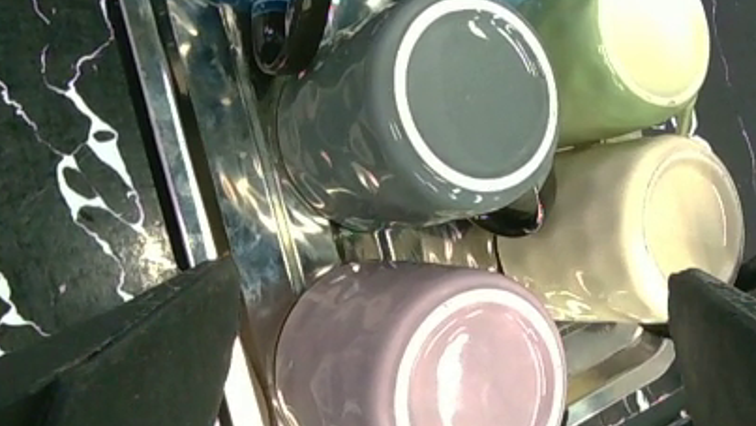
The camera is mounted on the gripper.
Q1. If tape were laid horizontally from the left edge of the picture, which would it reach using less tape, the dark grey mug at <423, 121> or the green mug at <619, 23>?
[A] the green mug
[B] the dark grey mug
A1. B

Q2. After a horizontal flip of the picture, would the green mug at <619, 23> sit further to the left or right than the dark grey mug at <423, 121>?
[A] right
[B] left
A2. B

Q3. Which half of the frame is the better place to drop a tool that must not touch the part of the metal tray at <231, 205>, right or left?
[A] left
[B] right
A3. B

